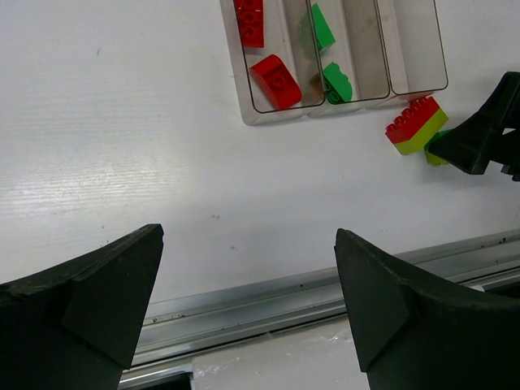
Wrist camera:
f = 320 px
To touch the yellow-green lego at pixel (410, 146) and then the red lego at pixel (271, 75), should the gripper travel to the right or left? left
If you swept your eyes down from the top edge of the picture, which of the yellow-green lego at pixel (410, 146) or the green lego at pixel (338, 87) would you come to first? the green lego
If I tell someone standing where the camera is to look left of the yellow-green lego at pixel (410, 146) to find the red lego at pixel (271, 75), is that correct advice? yes
